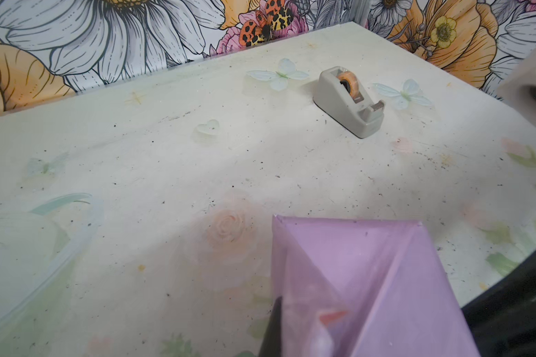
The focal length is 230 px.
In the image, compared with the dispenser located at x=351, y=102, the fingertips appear lower.
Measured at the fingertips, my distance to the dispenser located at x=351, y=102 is 32.5 centimetres.
